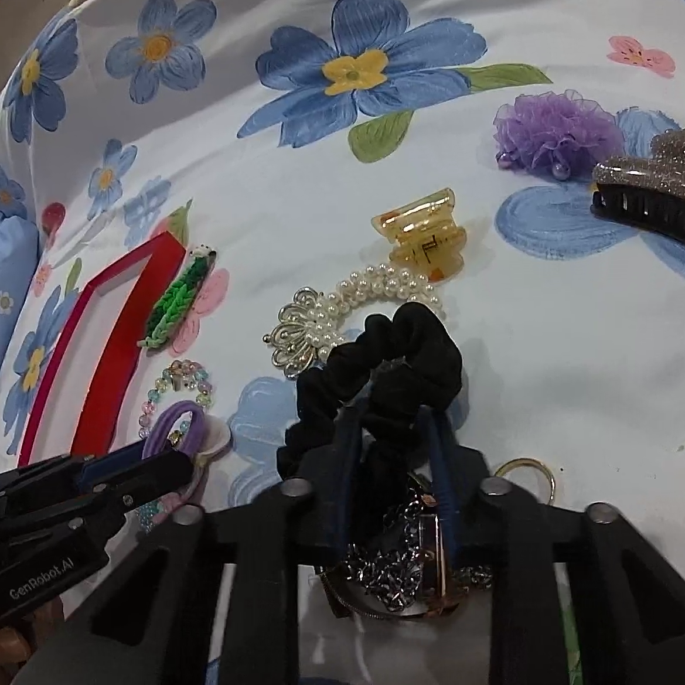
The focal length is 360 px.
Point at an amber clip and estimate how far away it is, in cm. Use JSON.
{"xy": [423, 231], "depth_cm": 16.0}
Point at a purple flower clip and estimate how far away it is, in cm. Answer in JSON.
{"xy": [557, 136], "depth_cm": 16.5}
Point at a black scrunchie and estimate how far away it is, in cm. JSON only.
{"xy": [430, 374], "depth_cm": 11.6}
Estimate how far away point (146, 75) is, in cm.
32.3
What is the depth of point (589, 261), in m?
0.137
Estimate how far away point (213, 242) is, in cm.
26.2
